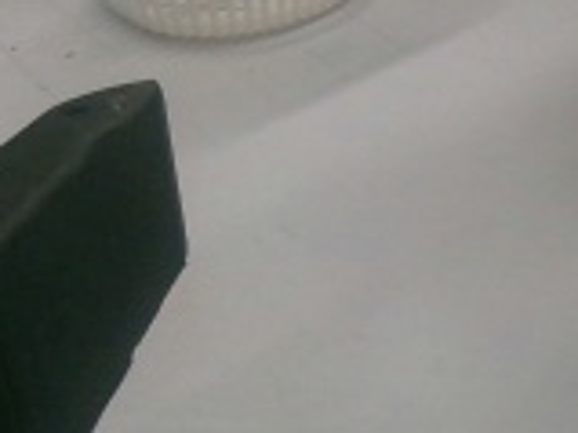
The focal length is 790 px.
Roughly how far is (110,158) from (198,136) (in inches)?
8.52

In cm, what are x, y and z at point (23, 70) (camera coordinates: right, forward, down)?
(-9.9, 33.1, -5.7)

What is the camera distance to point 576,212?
0.834ft

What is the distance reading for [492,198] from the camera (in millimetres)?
262

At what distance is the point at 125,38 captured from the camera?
344 mm

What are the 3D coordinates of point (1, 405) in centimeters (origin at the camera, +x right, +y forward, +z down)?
(-2.2, 6.9, 1.5)

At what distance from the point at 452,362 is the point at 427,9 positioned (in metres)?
0.19

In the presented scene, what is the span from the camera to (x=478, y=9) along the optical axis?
346 mm

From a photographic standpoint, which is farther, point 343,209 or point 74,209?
point 343,209

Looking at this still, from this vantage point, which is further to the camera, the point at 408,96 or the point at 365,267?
the point at 408,96

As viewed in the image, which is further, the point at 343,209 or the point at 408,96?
the point at 408,96

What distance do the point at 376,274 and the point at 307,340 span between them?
0.100 ft

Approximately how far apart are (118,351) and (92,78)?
0.26 meters

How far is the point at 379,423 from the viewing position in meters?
0.21

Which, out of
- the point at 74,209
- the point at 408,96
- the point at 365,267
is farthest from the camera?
the point at 408,96

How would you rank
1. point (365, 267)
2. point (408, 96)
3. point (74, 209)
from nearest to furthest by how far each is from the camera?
point (74, 209), point (365, 267), point (408, 96)

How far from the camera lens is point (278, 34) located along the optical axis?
1.111ft

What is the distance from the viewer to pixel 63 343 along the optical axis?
7.5cm

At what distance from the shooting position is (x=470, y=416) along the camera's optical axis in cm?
20.7

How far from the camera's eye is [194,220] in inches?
10.53

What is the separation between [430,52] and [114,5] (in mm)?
131

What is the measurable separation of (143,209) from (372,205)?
182 millimetres

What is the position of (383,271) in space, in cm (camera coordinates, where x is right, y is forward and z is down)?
(3.0, 24.5, 1.7)
